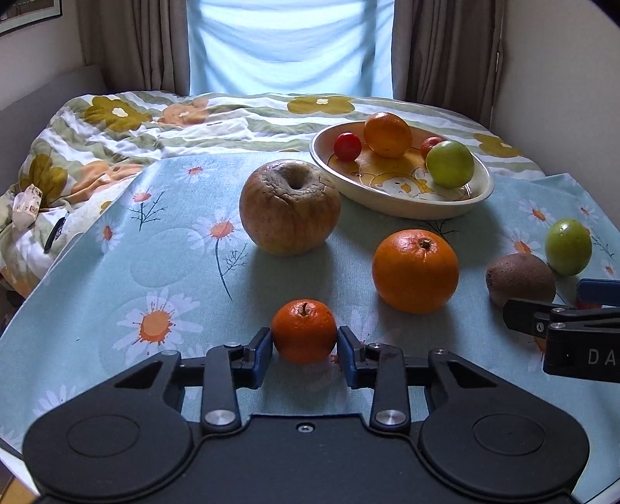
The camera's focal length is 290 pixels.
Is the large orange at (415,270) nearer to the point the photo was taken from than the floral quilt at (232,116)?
yes
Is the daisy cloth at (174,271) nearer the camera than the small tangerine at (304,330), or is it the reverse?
the small tangerine
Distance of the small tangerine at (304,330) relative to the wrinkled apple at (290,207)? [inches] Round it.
3 in
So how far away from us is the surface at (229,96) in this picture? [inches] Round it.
42 in
